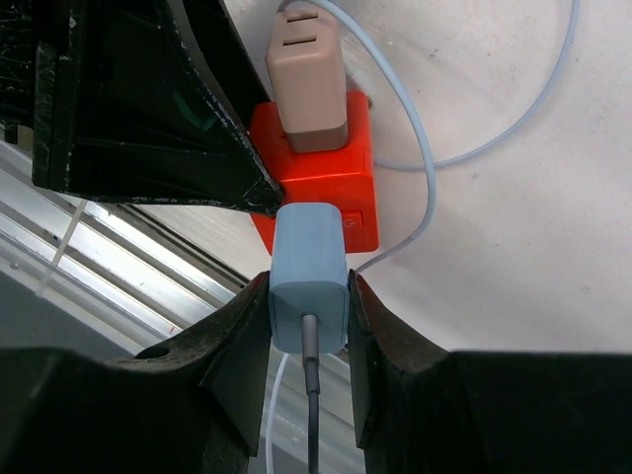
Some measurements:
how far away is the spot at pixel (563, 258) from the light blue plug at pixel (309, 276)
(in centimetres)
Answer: About 18.9 centimetres.
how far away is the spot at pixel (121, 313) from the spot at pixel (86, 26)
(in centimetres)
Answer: About 23.0 centimetres.
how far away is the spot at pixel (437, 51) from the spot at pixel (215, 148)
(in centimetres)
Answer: About 14.9 centimetres.
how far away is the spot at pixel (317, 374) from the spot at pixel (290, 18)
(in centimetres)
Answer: About 13.5 centimetres.
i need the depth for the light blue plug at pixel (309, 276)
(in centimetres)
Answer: It's about 12.4 centimetres away.
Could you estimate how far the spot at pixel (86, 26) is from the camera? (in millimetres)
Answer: It's roughly 97 millimetres from the lens.
